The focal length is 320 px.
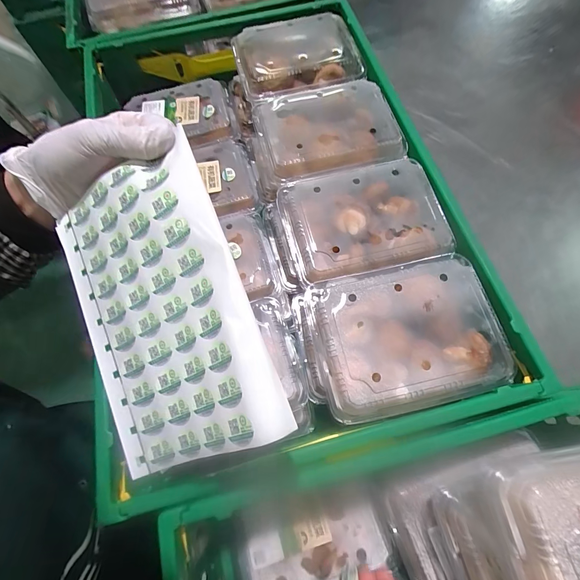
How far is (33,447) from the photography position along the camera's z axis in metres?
0.226

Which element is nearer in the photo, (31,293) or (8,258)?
(8,258)

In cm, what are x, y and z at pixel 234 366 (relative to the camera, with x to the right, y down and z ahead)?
(-3.2, 4.3, 17.9)

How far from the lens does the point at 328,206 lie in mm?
355

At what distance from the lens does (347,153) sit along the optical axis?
36.7 centimetres

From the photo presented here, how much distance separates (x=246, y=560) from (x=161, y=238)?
35.2cm

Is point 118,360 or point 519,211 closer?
point 118,360

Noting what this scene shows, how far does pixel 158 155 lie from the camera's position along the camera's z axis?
8.56 inches

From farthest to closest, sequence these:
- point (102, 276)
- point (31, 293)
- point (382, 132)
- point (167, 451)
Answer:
point (31, 293)
point (382, 132)
point (102, 276)
point (167, 451)

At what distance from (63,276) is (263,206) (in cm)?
135.2

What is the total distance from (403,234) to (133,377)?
0.906 ft

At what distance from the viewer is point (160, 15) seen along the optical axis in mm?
512

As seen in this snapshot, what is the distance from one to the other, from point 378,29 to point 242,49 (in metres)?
0.507

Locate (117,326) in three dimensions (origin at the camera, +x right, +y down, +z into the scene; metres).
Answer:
(-0.129, 0.027, 0.235)

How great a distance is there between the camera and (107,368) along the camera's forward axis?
236 mm

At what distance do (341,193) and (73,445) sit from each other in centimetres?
35.0

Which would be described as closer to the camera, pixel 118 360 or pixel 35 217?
pixel 118 360

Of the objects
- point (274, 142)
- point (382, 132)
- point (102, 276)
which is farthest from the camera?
point (274, 142)

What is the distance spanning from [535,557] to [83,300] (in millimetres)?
333

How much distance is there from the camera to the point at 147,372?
22.3cm

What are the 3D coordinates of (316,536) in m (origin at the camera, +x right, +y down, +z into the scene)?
(0.029, 0.270, 0.347)

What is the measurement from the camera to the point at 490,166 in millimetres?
629

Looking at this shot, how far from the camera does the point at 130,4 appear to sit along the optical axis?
498 mm
